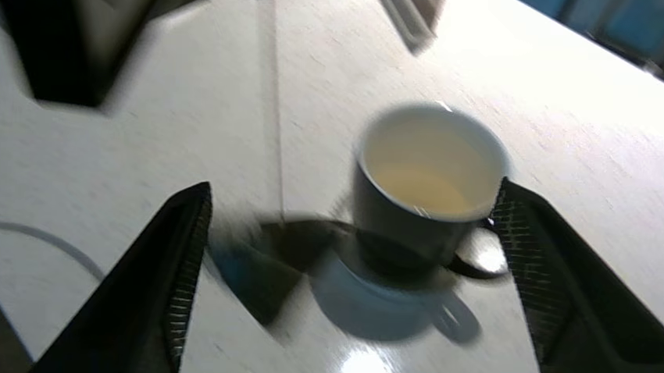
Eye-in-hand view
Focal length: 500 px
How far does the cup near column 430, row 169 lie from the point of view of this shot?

0.304 meters

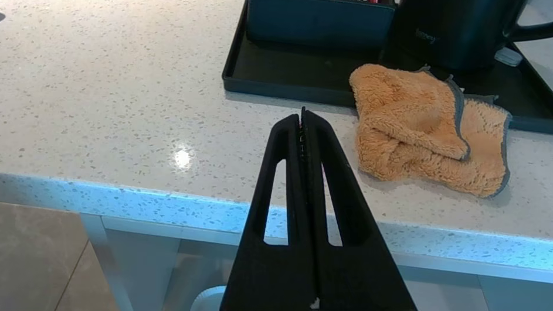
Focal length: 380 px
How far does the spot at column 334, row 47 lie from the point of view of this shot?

0.422 meters

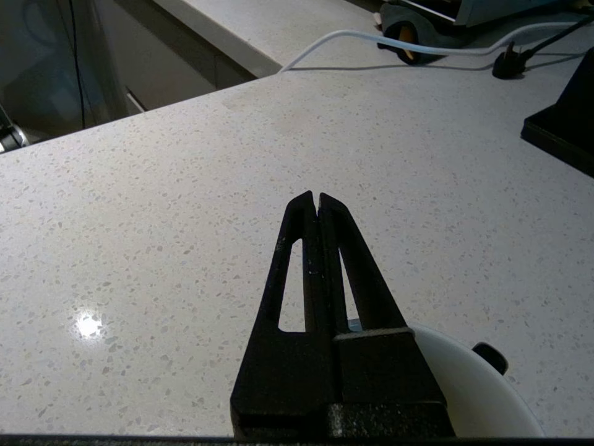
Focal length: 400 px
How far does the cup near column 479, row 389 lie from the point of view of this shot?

0.136 meters

